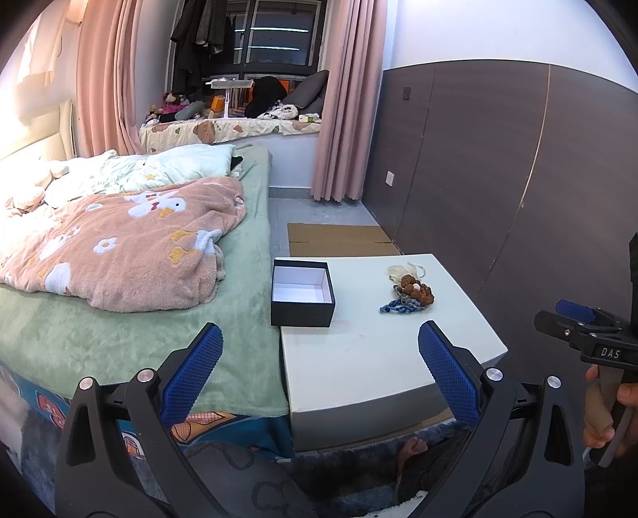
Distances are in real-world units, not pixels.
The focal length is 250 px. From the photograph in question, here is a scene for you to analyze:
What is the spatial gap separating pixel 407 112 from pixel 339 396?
5.248 feet

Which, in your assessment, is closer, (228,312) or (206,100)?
(228,312)

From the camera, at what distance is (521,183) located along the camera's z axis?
2.047ft

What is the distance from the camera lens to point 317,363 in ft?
1.180

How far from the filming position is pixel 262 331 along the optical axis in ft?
1.328

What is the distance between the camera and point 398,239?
1.546 meters

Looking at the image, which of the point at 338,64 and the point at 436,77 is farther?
the point at 338,64

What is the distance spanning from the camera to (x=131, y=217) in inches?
19.78

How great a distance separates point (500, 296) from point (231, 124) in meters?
2.000

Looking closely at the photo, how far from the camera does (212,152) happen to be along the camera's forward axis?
0.971 m

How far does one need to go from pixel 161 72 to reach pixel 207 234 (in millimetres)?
2615

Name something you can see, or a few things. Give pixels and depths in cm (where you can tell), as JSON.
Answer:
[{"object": "open black box", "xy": [302, 293], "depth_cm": 48.7}, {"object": "dark wardrobe wall", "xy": [499, 179], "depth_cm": 73.1}, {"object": "pink blanket", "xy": [120, 247], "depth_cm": 40.3}, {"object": "brown bead bracelet", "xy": [417, 288]}, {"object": "blue bead strand", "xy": [401, 306]}, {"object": "bed", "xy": [132, 319], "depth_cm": 35.4}]

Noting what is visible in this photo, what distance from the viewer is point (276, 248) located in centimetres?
141.9

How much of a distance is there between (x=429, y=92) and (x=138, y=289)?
1550 mm

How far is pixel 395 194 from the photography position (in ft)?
5.111

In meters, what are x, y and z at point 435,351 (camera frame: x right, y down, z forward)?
(0.051, 0.042, 0.093)

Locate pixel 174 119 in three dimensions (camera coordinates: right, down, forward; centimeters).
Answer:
(-139.9, -131.5, 180.6)

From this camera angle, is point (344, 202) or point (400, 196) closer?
point (400, 196)
